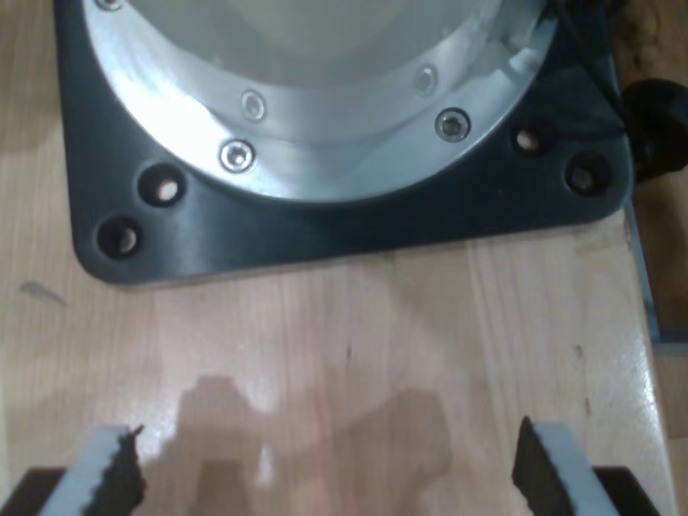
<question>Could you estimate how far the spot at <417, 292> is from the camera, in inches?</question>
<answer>approx. 6.8 in</answer>
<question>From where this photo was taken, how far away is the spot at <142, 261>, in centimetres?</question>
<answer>approx. 17.0 cm</answer>
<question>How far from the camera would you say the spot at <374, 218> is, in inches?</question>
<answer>approx. 6.7 in</answer>
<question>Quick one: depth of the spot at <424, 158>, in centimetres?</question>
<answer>approx. 16.0 cm</answer>
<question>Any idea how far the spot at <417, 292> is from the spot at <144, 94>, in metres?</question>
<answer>approx. 0.085 m</answer>
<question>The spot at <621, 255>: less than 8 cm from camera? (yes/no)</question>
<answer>no</answer>
